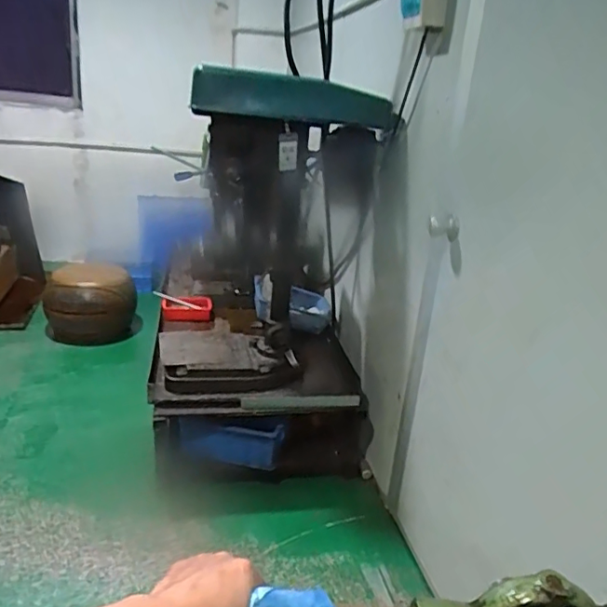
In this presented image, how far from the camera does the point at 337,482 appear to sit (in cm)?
199.6

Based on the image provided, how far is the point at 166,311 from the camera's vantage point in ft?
7.826

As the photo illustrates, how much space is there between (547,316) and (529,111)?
1.940 feet

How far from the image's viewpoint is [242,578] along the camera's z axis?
0.428 m

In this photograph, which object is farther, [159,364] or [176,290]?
[176,290]

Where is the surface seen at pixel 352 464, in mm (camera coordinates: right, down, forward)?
(177, 580, 2007)

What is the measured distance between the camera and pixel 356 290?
86.60 inches

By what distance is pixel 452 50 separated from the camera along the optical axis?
55.96 inches

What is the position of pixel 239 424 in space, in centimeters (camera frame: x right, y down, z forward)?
(-21.0, 39.7, 182.9)

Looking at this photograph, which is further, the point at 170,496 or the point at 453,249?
the point at 170,496

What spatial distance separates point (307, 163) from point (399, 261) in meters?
0.472

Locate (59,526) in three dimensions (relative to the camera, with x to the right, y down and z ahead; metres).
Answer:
(-0.743, 0.678, 1.689)

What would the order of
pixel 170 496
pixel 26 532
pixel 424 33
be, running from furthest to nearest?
pixel 170 496
pixel 26 532
pixel 424 33

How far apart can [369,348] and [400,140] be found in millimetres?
719

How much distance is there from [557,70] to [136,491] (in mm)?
1907

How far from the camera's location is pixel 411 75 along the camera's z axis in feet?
5.154

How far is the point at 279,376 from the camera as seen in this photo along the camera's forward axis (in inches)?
75.74

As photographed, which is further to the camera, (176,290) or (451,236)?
(176,290)

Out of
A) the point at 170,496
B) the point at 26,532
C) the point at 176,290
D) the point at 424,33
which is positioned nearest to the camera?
the point at 424,33

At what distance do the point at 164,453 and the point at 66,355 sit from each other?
1081 millimetres

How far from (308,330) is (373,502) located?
2.408ft

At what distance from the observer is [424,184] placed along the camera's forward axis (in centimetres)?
163.3

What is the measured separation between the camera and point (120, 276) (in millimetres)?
2616
